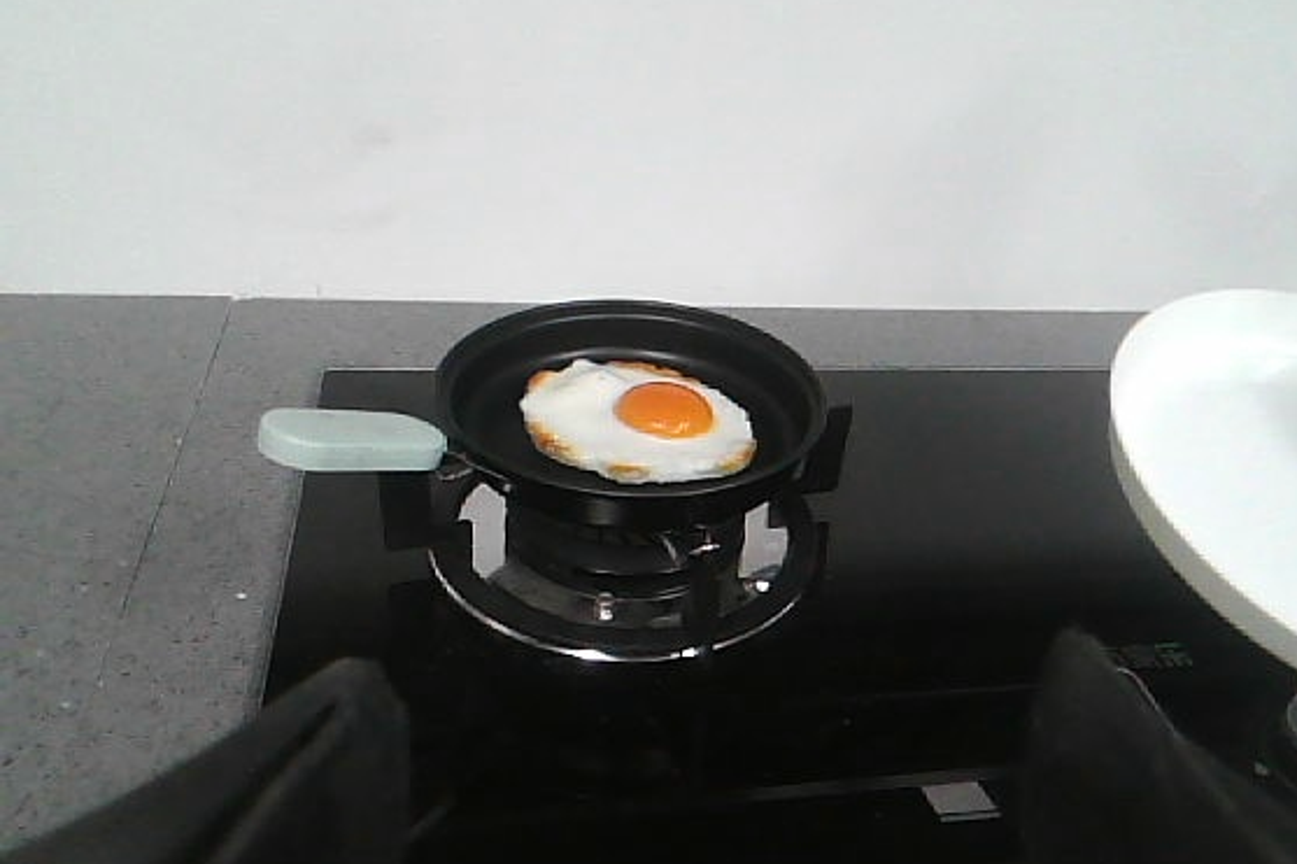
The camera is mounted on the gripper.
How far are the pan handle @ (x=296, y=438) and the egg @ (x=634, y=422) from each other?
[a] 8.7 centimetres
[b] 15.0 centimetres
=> b
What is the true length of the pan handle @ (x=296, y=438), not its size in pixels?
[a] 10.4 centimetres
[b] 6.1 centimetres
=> b
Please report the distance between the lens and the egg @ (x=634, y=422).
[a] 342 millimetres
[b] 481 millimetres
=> b
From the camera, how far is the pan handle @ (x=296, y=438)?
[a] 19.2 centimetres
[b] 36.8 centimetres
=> b
